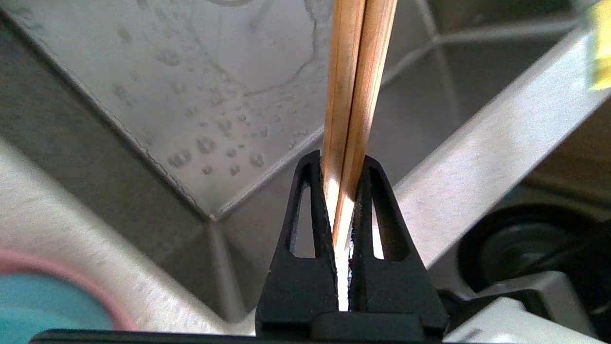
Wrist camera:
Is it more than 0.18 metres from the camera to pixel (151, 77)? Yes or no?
yes

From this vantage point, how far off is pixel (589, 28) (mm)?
approximately 352 millimetres

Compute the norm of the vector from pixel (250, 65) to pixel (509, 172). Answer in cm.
approximately 36.2 centimetres

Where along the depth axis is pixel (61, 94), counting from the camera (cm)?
approximately 34.6 centimetres

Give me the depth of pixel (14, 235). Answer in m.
approximately 0.182 metres

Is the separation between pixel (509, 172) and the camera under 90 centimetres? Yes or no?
yes

